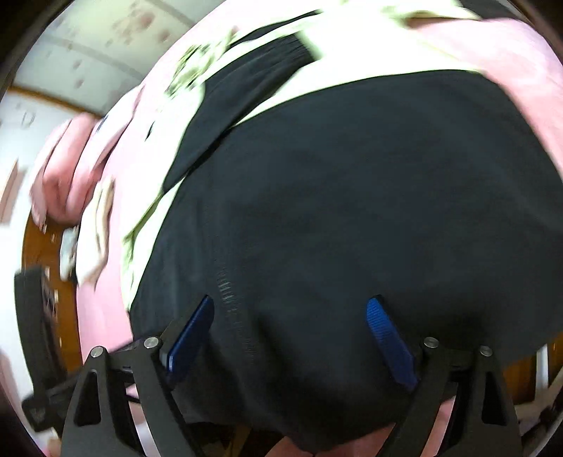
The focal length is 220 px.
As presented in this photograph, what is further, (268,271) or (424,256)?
(268,271)

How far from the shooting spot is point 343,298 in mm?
108

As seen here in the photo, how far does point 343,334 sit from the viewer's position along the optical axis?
0.104 m

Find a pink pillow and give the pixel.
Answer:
(67, 169)

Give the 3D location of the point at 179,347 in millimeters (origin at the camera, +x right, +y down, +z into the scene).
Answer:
(-41, 42, 70)

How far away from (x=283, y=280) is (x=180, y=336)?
67 mm

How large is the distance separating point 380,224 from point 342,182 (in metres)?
0.032

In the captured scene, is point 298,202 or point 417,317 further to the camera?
point 298,202

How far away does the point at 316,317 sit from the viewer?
0.368ft

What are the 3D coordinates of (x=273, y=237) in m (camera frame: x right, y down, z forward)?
(-0.007, -0.002, 0.133)

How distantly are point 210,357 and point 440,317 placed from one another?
0.146 metres

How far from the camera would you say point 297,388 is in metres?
0.106

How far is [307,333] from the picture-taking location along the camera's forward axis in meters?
0.112

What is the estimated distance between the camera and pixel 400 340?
2.75 inches

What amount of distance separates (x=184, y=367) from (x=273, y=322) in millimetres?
61

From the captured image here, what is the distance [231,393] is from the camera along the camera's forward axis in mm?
120

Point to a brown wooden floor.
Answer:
(39, 246)

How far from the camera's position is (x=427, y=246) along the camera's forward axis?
0.303ft
